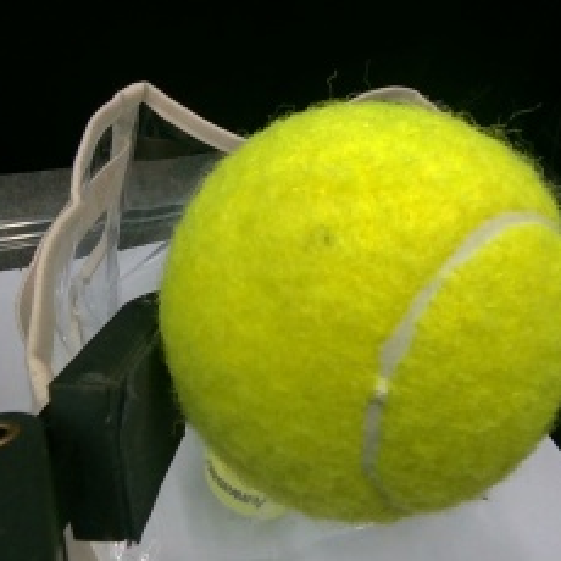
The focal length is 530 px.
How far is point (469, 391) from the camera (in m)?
0.052
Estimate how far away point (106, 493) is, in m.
0.067
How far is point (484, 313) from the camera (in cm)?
5.1
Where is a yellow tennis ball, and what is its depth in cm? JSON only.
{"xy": [371, 303], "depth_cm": 4.9}
